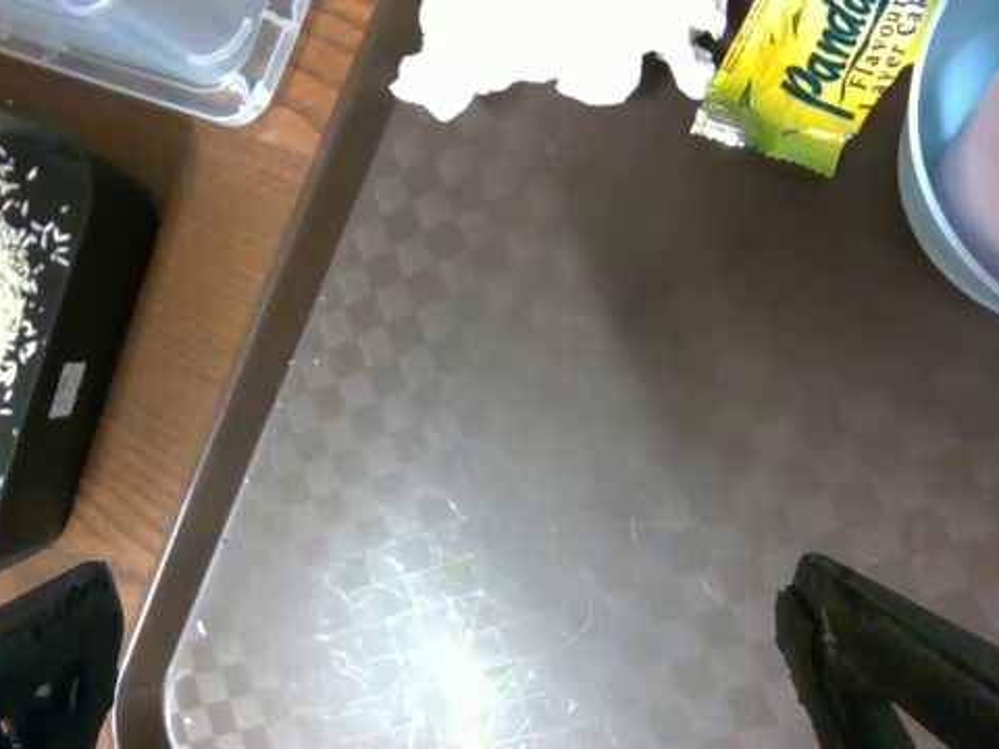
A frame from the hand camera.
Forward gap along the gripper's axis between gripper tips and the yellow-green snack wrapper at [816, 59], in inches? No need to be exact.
~6 inches

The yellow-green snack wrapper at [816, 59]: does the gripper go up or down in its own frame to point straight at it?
up

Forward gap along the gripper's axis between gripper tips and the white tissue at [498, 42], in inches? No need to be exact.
~6 inches

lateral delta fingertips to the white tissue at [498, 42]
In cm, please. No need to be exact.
right 2 centimeters

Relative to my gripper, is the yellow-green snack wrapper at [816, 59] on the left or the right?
right

